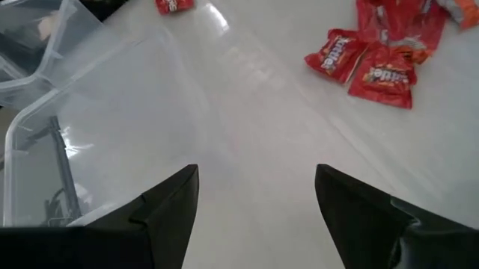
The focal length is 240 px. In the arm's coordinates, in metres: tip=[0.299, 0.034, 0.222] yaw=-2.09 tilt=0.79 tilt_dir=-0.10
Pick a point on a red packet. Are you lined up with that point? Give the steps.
Red packet: pixel (334, 60)
Spot straight below the gripper: (314, 204)
Gap right in the image ≈ 0.048 m
Gap up in the image ≈ 0.190 m
Image right, in the arm's axes = (cos(yaw), sin(yaw)) = (cos(-2.09), sin(-2.09)) = (-0.496, -0.868)
Image up, in the arm's axes = (-sin(yaw), cos(yaw)) = (0.868, -0.496)
Move = gap right × image right + gap up × image up = 0.048 × (-0.496, -0.868) + 0.190 × (0.868, -0.496) = (0.141, -0.136) m
New position = tip + move = (0.299, 0.034) + (0.141, -0.136) = (0.440, -0.102) m
Distance to move = √(0.141² + (-0.136)²) = 0.196 m
Lined up (within 0.02 m)? 0.196 ≥ 0.02, so no
